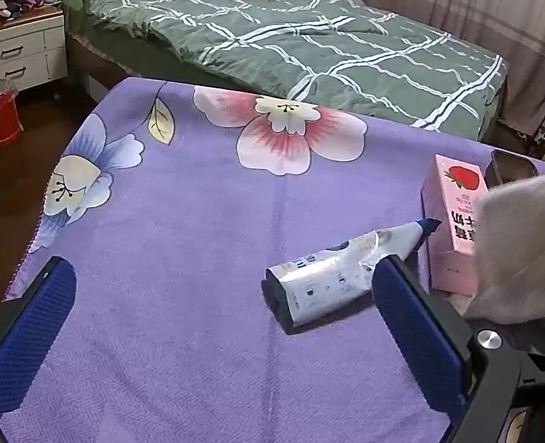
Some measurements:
<question>Give an estimate of the distance between the white nightstand @ <11, 55> and the bed @ <283, 37>. Roughly is fine. Write numbers in words.</question>
<answer>one hundred twenty-five centimetres</answer>
<question>Which is at a greater distance from the camera, the surface at <24, 34> or the surface at <34, 304>?</question>
<answer>the surface at <24, 34></answer>
<question>Tell me the distance between the surface at <132, 437> and the surface at <34, 304>. Roughly is fine. Write numbers in words.</question>
<answer>ten centimetres</answer>
<question>Pick the farther one: the bed @ <283, 37> or the surface at <37, 116>.</question>
<answer>the surface at <37, 116></answer>
<question>Need depth of the surface at <132, 437> from the camera. Roughly is fine. Write numbers in words.</question>
<answer>fourteen centimetres</answer>
<question>Can you tell how far the white nightstand @ <11, 55> is from the camera? Roughly is fine. Write numbers in words.</question>
<answer>one hundred twenty-four centimetres</answer>
<question>Is the surface at <315, 397> nearer to the camera than the surface at <463, 22>, or the other way round?</question>
<answer>the surface at <315, 397></answer>
<question>Give me the depth of the surface at <201, 322>. Roughly is fine. Write numbers in words.</question>
<answer>nineteen centimetres</answer>
